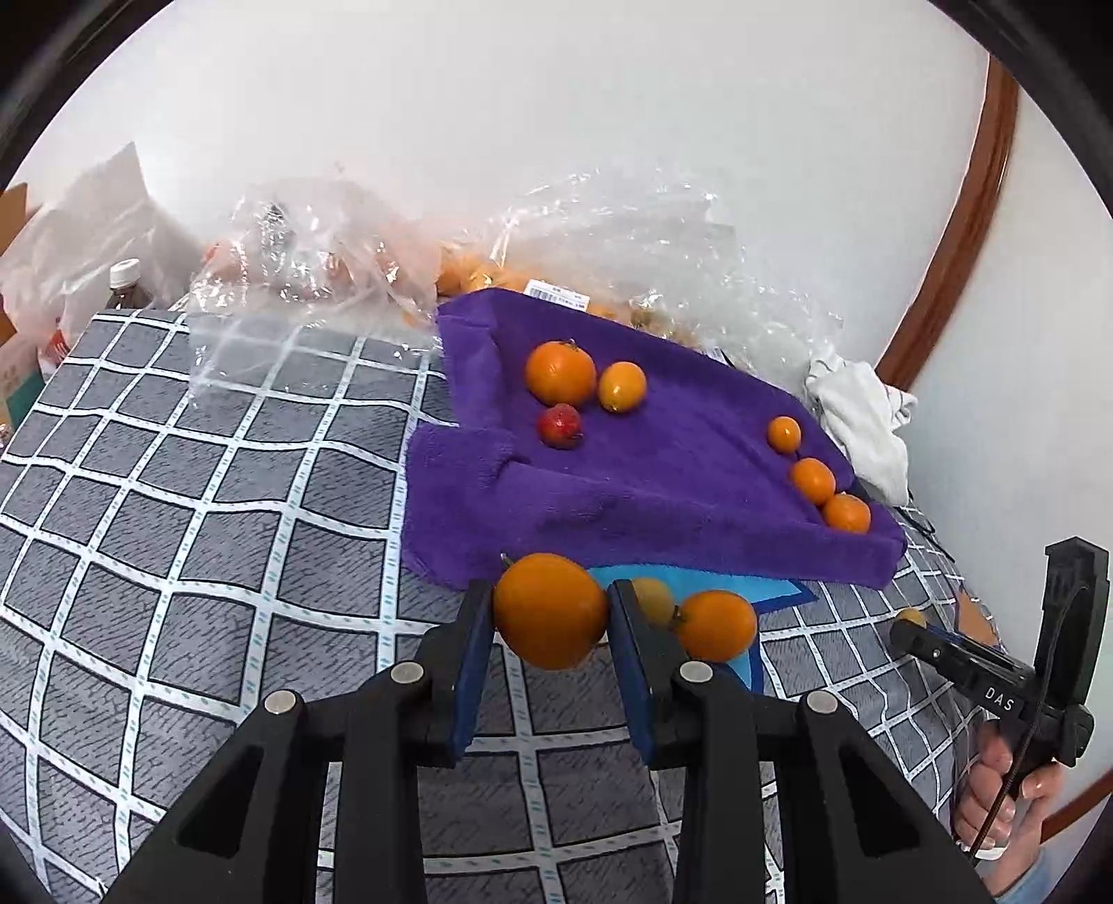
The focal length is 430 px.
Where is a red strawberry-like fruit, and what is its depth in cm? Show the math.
Pixel: (558, 428)
Edge pixels: (557, 404), (561, 448)
Size in the image = sqrt((561 - 557)^2 + (448 - 404)^2) = 44 px
Real size ≈ 2.3 cm
Distance from the camera = focal length * real size / size in the image = 430 * 2.3 / 44 = 22.5 cm
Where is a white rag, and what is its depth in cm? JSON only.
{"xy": [860, 409], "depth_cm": 39.3}
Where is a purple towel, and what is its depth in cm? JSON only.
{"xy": [682, 481], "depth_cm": 25.0}
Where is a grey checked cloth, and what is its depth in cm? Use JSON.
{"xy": [199, 557], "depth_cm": 11.3}
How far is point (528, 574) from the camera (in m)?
0.109
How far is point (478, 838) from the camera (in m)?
0.087
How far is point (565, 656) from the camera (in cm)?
10.7
